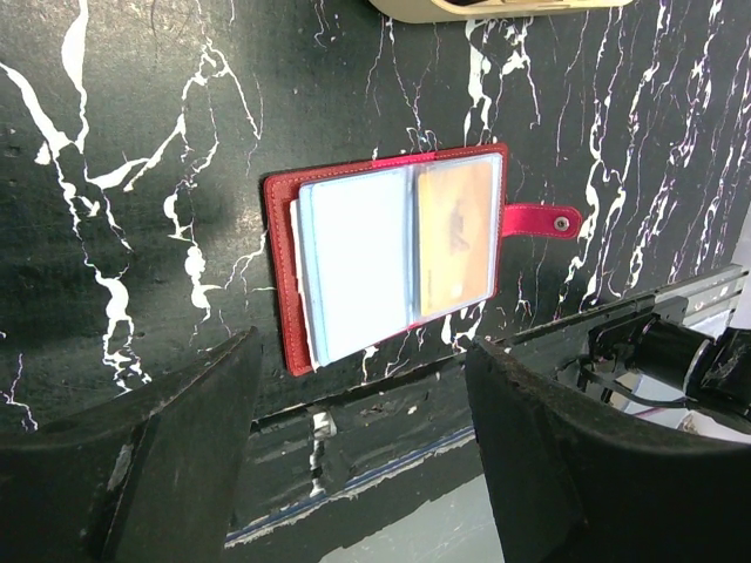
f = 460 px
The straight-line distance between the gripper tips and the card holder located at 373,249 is 0.098 m.
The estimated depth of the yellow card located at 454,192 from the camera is 0.260 m.
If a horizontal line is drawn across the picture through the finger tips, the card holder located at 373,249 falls above it.
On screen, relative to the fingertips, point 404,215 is higher.
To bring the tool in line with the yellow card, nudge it right.
